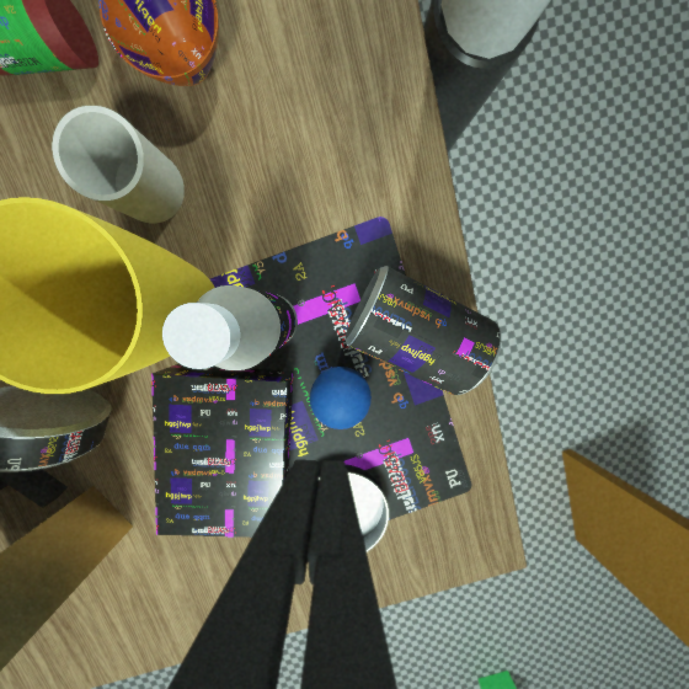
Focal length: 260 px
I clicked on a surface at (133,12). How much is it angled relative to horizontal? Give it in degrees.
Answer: 59 deg.
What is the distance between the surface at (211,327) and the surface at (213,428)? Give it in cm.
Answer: 15.2cm.
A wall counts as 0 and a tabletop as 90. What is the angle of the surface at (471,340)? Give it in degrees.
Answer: 74 deg.
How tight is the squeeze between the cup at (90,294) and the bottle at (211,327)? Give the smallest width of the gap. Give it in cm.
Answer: 1.3cm.
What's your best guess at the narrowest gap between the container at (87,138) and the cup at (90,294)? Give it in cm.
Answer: 2.9cm.
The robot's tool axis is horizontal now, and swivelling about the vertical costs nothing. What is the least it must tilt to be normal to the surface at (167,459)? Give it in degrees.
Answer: 90 deg.
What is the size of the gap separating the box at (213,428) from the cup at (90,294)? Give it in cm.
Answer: 1.5cm.
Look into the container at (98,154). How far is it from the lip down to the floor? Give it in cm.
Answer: 4.9cm.
